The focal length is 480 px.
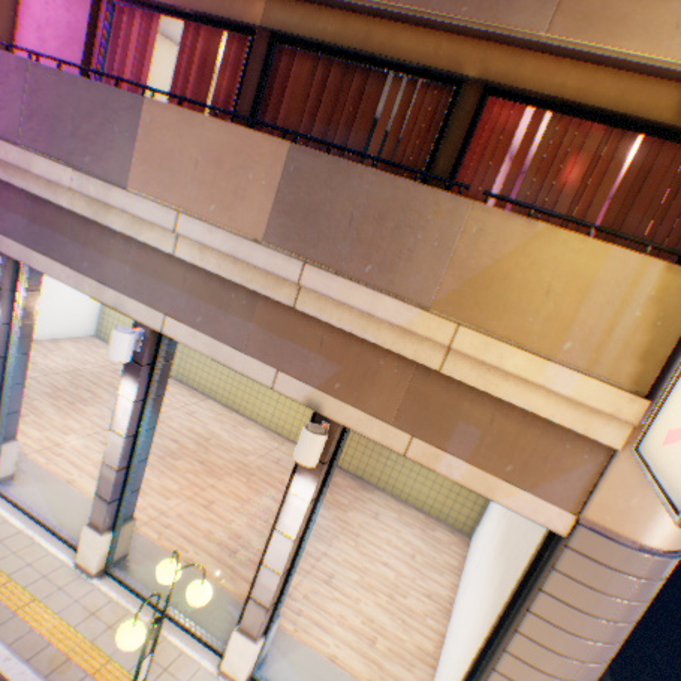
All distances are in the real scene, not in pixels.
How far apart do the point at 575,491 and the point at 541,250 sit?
7.60ft

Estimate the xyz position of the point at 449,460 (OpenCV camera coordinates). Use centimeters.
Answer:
(115, 128, 499)

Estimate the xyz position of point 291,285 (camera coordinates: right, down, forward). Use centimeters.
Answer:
(-55, -59, 538)

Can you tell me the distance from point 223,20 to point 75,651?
8.77 m

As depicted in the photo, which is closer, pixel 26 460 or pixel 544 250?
pixel 544 250

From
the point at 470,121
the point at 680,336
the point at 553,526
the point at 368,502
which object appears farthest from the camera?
the point at 368,502

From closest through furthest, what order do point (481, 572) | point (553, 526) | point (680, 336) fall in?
point (680, 336) < point (553, 526) < point (481, 572)

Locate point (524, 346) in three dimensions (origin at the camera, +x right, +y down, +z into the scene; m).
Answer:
(1.70, 0.07, 4.45)

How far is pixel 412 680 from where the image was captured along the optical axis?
24.3 ft

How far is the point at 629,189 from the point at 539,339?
2417mm

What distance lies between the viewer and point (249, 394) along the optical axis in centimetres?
1466

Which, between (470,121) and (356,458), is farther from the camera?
(356,458)

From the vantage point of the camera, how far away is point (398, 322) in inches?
192

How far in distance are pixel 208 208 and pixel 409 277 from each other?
8.16ft

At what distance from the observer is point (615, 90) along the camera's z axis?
5241 millimetres

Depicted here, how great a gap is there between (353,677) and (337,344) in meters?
5.50

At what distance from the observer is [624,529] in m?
4.38

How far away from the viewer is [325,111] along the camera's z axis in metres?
6.78

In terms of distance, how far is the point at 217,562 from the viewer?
846 centimetres

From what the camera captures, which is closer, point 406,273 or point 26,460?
point 406,273

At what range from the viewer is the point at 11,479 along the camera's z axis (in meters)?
8.68

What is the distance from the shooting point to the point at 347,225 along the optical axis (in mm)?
4997

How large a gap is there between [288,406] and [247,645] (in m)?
8.30
